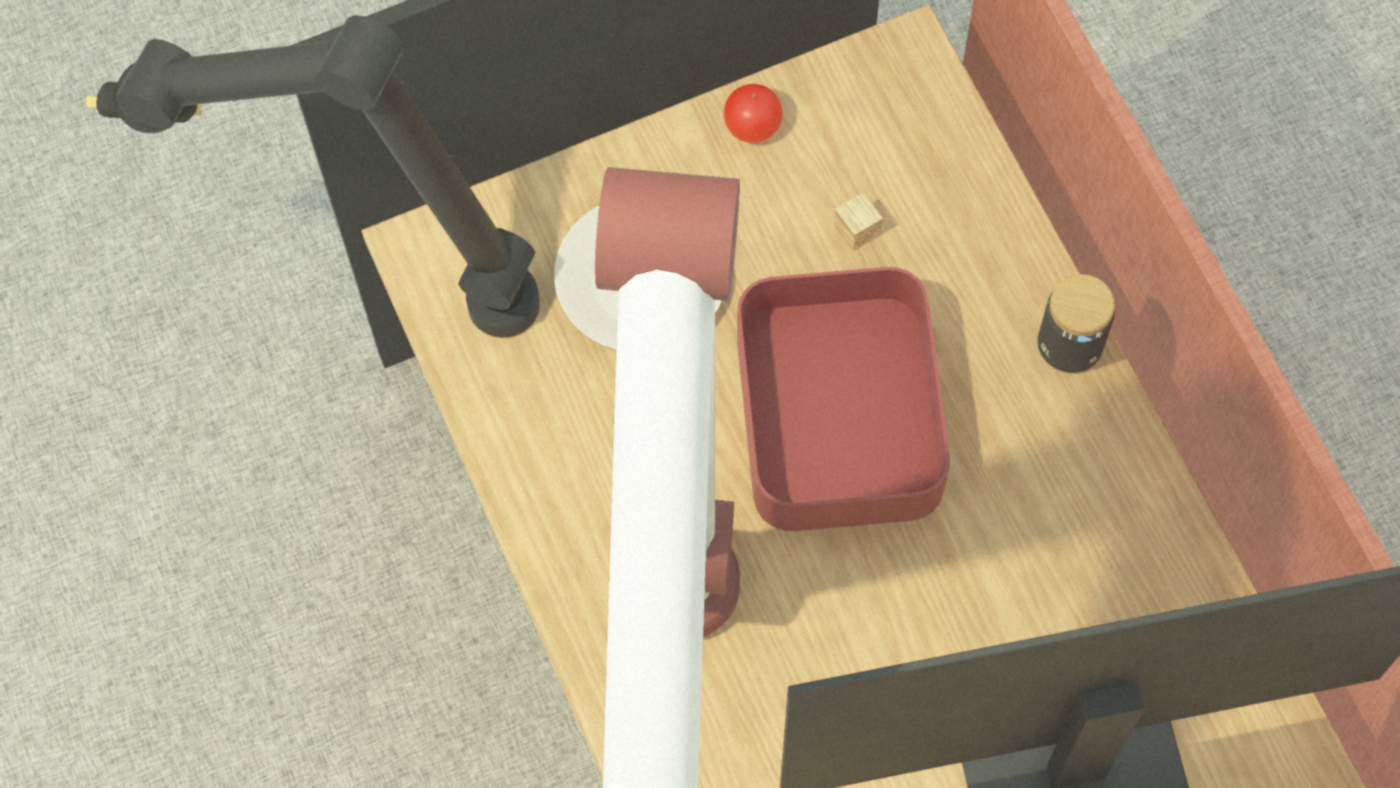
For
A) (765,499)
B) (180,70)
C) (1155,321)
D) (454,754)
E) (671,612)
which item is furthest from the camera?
(454,754)

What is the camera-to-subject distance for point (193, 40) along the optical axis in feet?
12.204

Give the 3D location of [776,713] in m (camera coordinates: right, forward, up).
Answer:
(0.079, 2.640, -0.330)

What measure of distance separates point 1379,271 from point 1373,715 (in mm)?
1026

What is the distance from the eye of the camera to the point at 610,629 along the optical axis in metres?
1.949

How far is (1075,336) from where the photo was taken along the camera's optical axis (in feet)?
8.841

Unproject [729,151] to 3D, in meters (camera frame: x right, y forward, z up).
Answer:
(0.033, 2.889, 0.274)

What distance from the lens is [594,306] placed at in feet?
9.218

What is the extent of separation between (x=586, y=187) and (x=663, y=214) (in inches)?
38.10

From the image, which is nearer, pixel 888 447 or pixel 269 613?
pixel 888 447

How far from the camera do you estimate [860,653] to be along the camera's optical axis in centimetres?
266.3

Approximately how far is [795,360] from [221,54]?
71.2 cm

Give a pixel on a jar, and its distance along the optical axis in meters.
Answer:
(1076,323), 2.682 meters

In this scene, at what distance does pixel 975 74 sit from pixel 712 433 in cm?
100.6

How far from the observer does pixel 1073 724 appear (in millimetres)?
2416

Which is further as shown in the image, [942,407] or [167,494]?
[167,494]

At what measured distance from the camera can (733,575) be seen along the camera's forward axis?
2660 millimetres

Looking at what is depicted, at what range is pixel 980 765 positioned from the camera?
8.552ft
